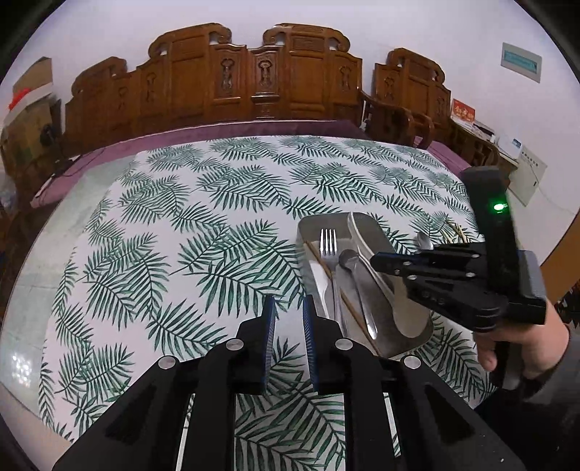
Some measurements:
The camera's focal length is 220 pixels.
the leaf-print tablecloth at (203, 232) vs the spot at pixel (251, 141), which is further away
=> The spot at pixel (251, 141)
How far away from the viewer does the spot at pixel (308, 175) sit?
=> ~49.4 centimetres
distance camera the spot at pixel (293, 62)
=> ~97.6 centimetres
So how far away from us is the spot at pixel (417, 228) in this picture?
=> ~39.7 centimetres
